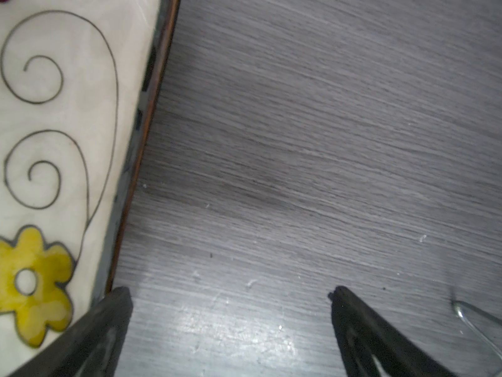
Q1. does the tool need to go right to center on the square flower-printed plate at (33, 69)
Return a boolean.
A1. false

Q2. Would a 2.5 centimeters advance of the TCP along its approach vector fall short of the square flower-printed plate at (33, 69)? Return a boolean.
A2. true

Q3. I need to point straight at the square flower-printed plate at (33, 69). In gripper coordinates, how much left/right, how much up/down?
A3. left by 8.4 centimeters, up by 8.7 centimeters

